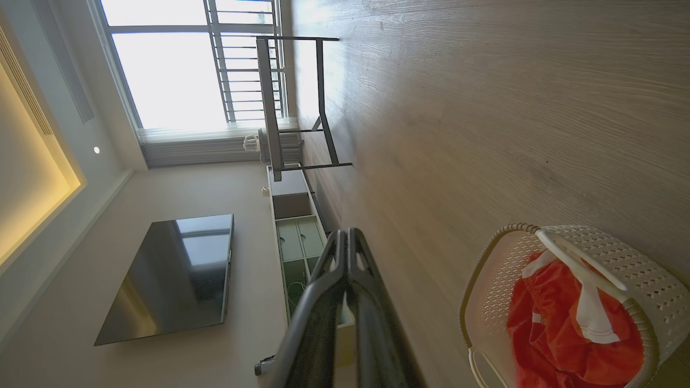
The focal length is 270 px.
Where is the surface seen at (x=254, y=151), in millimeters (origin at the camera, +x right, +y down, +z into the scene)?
(-1183, -534, 3476)

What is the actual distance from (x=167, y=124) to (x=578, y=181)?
13.160 feet

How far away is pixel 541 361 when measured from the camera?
425mm

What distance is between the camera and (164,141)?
3243 millimetres

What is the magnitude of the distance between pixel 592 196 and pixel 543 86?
20.0 centimetres

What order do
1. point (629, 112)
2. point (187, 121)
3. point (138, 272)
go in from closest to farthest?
1. point (629, 112)
2. point (138, 272)
3. point (187, 121)

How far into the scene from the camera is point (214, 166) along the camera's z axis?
11.208 ft

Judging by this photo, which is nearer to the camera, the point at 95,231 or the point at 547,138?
the point at 547,138

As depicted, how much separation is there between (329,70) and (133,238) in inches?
85.83

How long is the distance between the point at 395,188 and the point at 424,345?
0.596 metres

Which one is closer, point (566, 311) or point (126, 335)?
point (566, 311)

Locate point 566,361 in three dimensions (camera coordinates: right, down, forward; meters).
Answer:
(0.320, 0.245, 0.371)

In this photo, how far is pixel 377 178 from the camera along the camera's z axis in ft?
4.038

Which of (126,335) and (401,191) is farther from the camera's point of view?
(126,335)

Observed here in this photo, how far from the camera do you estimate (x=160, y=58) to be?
295.6cm

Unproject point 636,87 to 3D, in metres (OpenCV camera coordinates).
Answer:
(0.378, -0.137, 0.327)

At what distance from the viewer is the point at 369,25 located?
1.116 m

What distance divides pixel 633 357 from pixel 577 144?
0.299 meters

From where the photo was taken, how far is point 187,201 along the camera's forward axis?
277.7cm

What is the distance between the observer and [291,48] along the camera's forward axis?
10.228 feet

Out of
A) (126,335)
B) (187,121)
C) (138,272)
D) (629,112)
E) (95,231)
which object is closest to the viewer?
(629,112)

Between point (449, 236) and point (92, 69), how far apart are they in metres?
3.719

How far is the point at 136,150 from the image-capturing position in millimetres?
3158
